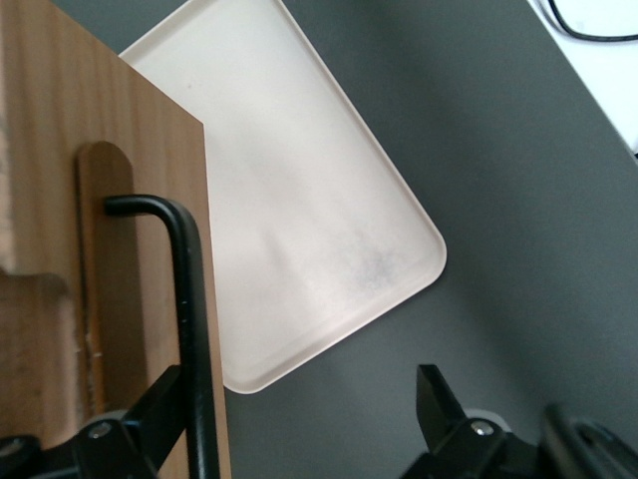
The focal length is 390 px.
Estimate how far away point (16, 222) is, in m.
0.104
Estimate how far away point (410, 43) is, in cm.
37.9
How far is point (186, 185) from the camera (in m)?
0.217
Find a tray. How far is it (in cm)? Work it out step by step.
Position in the image: (324, 239)
Edges: (157, 27), (348, 334)
Apparent size = sqrt((348 - 157)**2 + (334 - 27)**2) = 362 px
Real size ~ 38.5 cm
Depth = focal length * real size / apparent size = 390 * 38.5 / 362 = 41.5 cm
